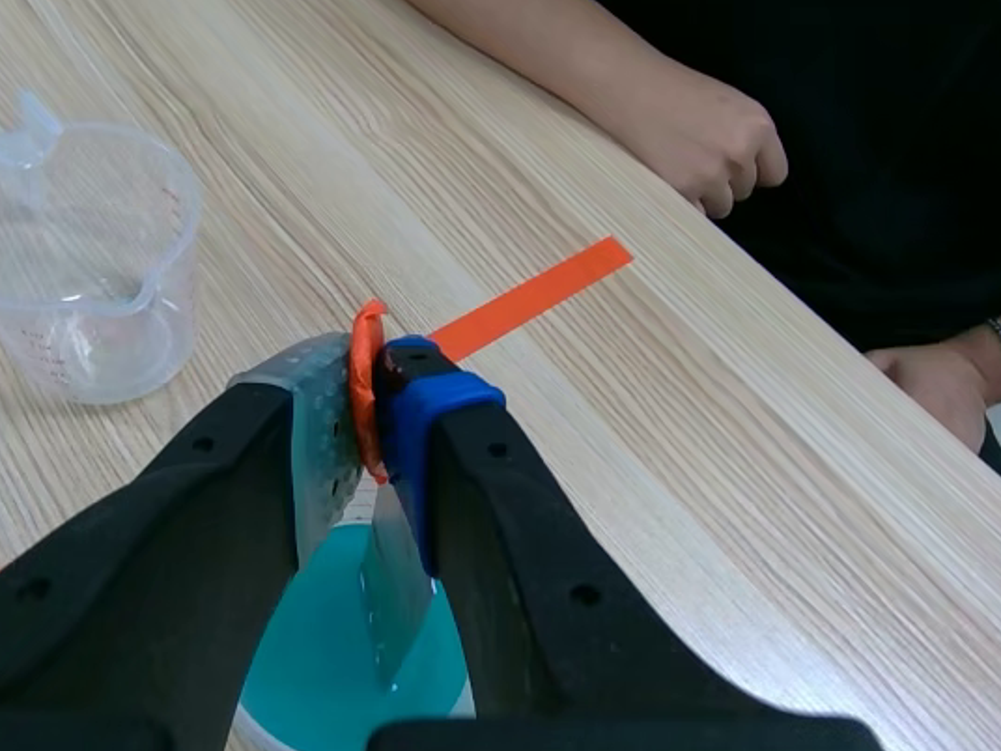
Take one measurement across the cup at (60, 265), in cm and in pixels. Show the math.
Physical size ~ 10.7 cm
Edge pixels: (25, 374), (107, 124)
Apparent size = sqrt((107 - 25)**2 + (374 - 124)**2) = 263 px
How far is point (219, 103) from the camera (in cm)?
42.8
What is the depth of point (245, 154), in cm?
41.0
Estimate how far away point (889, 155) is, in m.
0.475
